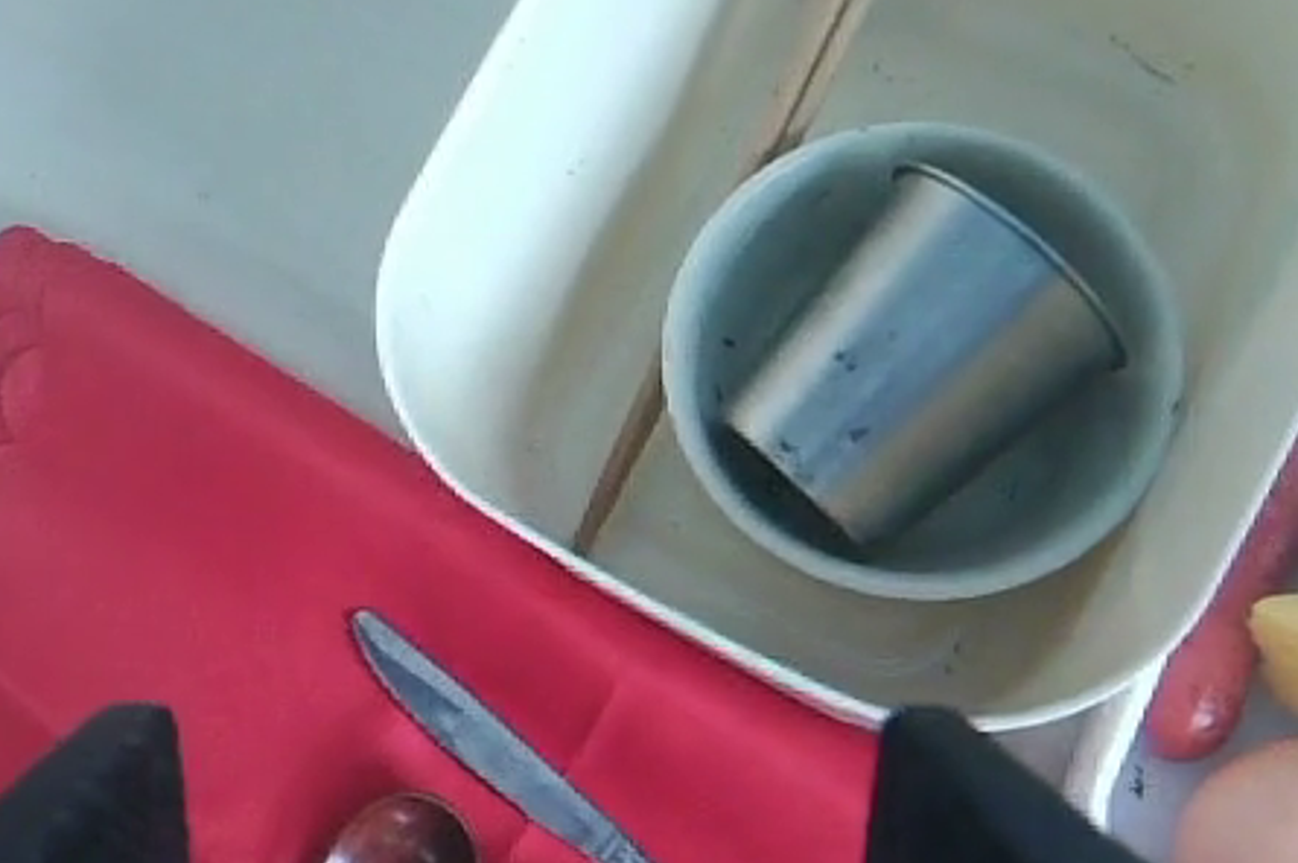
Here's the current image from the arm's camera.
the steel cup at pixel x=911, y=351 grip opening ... 5.8 cm
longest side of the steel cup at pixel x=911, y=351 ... 8.2 cm
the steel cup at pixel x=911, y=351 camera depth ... 34.8 cm
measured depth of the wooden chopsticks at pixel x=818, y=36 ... 45.2 cm
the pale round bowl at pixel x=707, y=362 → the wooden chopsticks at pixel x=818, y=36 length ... 12.8 cm
